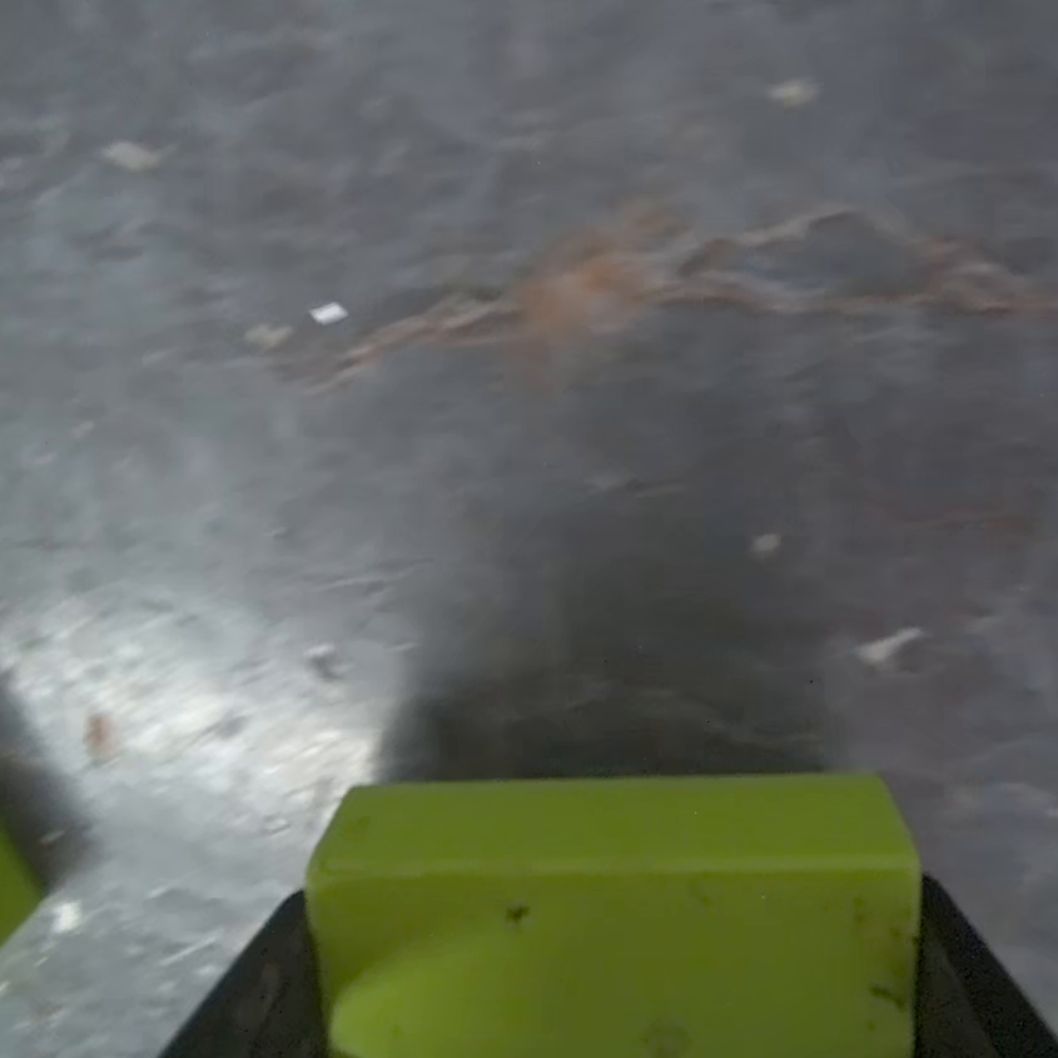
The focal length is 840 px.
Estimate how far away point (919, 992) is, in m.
0.083
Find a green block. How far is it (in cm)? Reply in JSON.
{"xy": [594, 948], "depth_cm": 8.4}
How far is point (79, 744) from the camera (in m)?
0.108
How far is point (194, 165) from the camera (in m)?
0.097
